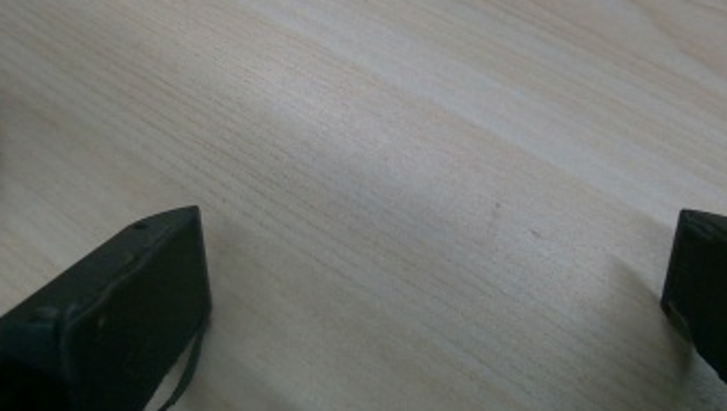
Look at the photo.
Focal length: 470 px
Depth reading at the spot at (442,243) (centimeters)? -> About 10.2 centimetres
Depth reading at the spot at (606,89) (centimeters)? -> About 11.8 centimetres
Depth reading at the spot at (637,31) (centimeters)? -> About 12.6 centimetres
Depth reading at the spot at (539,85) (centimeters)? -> About 11.9 centimetres
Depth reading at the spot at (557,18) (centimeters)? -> About 12.9 centimetres
